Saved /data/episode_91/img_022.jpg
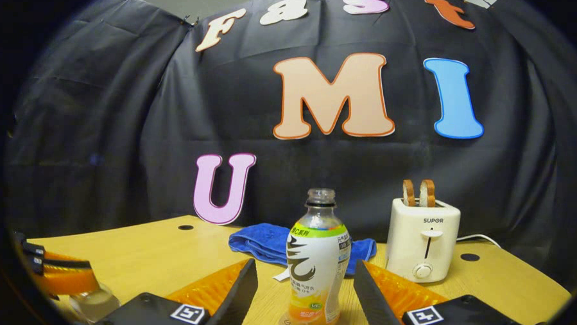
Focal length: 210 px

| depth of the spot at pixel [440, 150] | 17.5 inches |
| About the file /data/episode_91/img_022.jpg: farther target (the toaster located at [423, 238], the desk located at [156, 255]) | the desk |
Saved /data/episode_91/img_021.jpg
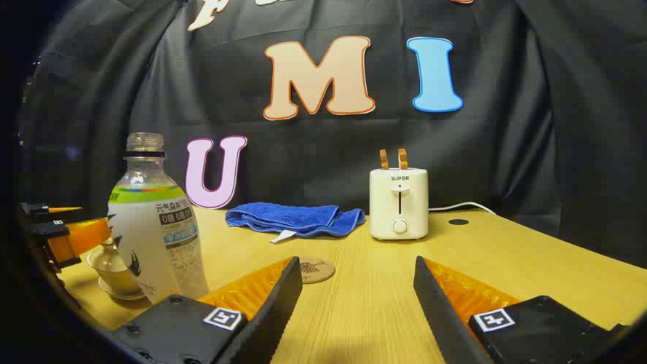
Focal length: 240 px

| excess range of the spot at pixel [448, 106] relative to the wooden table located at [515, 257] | 14.3 inches |
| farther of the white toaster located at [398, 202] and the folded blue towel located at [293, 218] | the folded blue towel |
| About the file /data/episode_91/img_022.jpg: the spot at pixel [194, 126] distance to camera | 30.0 inches |
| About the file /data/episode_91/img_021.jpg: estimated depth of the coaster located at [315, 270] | 15.3 inches |
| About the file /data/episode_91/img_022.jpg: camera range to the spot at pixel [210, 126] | 29.8 inches |
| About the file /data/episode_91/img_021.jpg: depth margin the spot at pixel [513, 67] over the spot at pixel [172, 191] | 15.7 inches |
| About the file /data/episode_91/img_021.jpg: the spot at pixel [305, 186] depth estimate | 32.2 inches |
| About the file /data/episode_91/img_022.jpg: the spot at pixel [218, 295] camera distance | 3.5 inches |
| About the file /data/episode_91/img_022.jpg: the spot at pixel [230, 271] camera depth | 4.8 inches |
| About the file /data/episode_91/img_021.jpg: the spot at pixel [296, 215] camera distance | 28.2 inches |
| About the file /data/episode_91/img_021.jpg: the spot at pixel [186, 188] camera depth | 31.2 inches |
